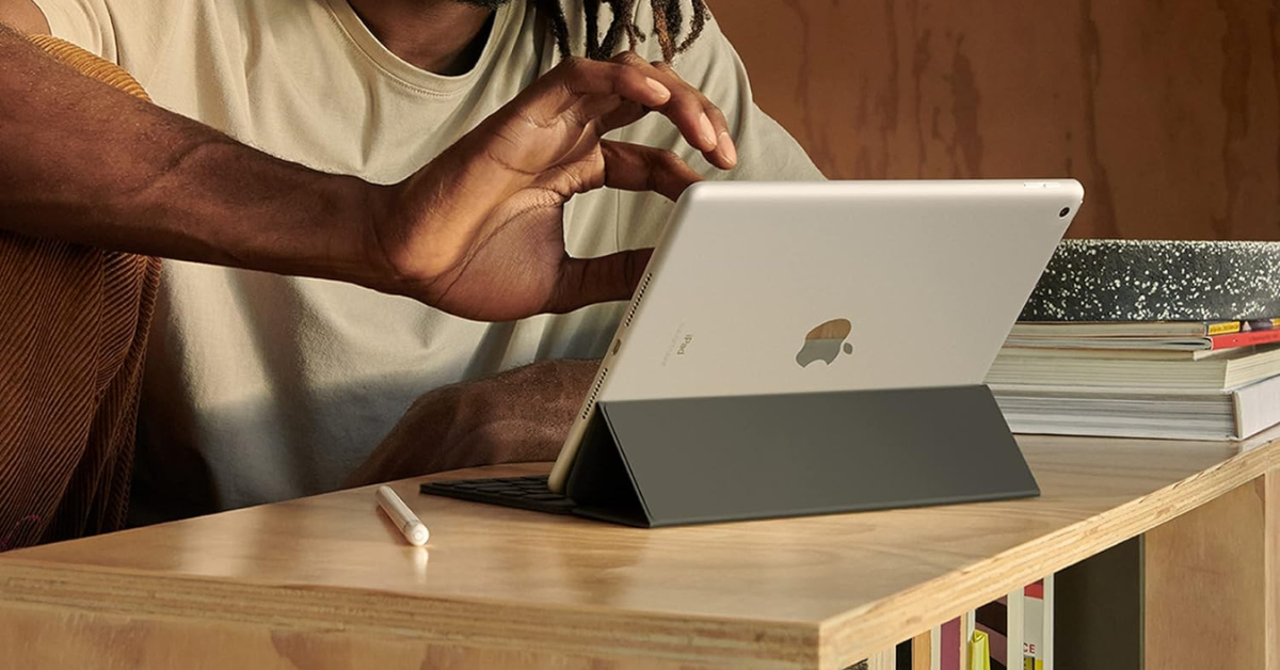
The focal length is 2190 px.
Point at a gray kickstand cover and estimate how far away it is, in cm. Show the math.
Location: (794, 455)
Opposite edges: (575, 466), (1017, 444)
Apparent size = sqrt((1017 - 575)^2 + (466 - 444)^2) = 443 px
Physical size ≈ 23.9 cm
Depth = focal length * physical size / apparent size = 2190 * 23.9 / 443 = 118.2 cm
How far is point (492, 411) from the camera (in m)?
1.539
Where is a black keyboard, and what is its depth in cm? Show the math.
Location: (505, 492)
Opposite edges: (418, 487), (572, 501)
Apparent size = sqrt((572 - 418)^2 + (501 - 487)^2) = 155 px
Physical size ≈ 8.8 cm
Depth = focal length * physical size / apparent size = 2190 * 8.8 / 155 = 124.3 cm
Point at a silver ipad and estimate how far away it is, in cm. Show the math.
Location: (830, 291)
Opposite edges: (610, 345), (1080, 206)
Apparent size = sqrt((1080 - 610)^2 + (345 - 206)^2) = 490 px
Physical size ≈ 26.0 cm
Depth = focal length * physical size / apparent size = 2190 * 26.0 / 490 = 116.2 cm
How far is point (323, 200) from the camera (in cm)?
125.9
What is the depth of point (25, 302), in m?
1.263
